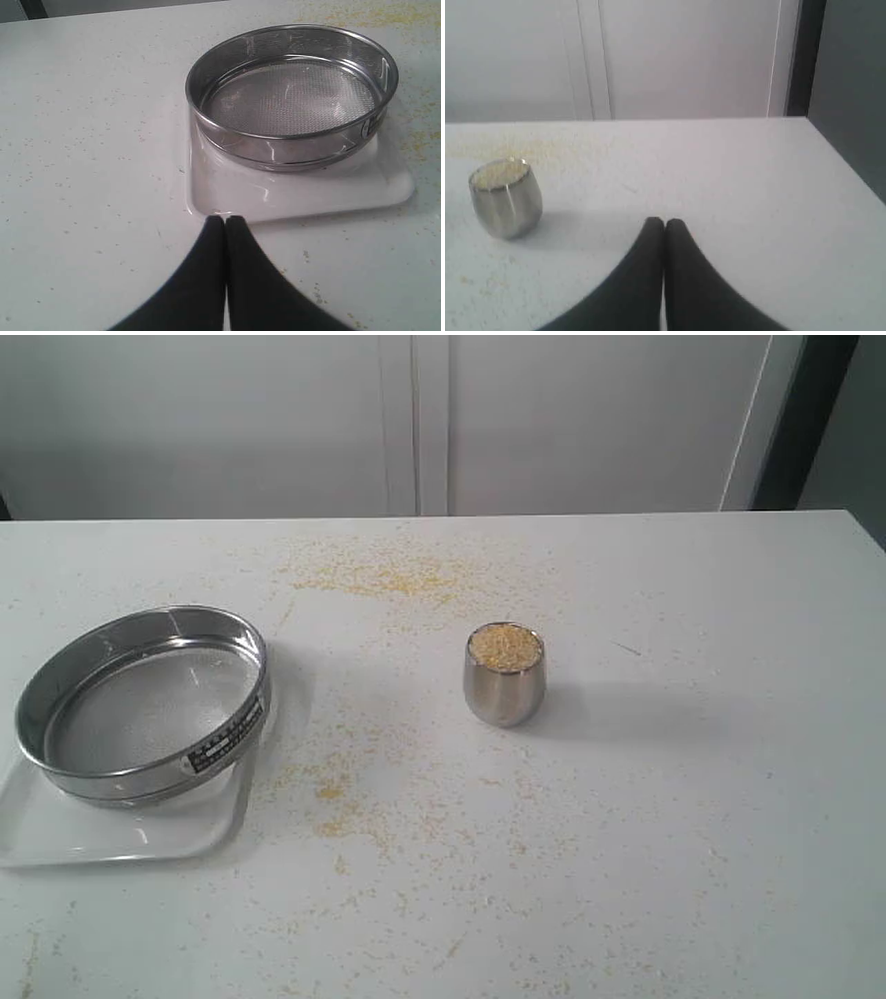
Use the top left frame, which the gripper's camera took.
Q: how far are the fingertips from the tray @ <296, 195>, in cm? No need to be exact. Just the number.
19
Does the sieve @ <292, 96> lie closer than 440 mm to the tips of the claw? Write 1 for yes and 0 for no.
1
